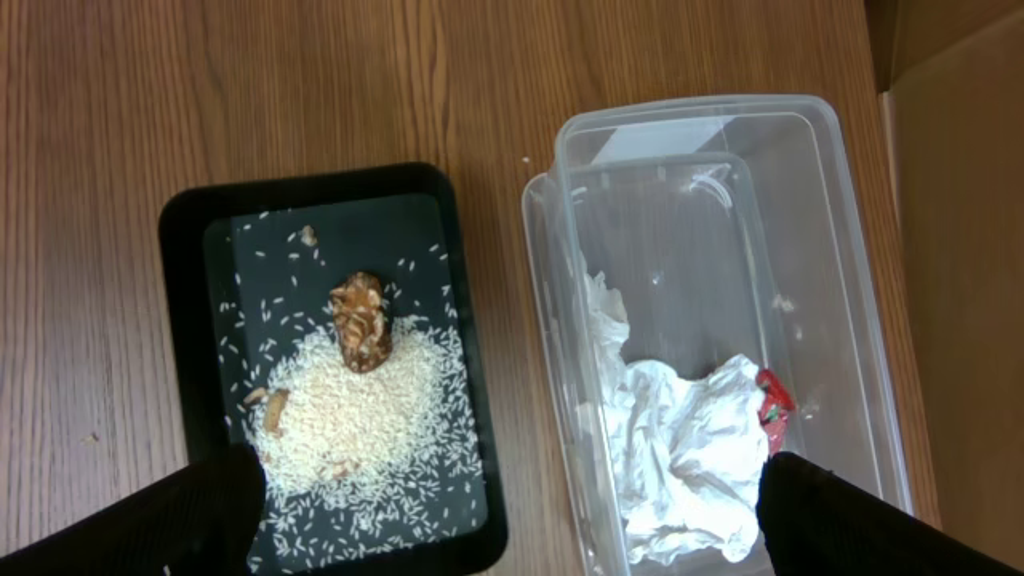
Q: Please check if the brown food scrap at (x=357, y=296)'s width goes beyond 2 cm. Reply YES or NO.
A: YES
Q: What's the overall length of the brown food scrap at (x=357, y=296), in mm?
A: Around 66 mm, longest side.
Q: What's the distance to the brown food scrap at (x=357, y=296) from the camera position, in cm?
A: The depth is 35.5 cm.
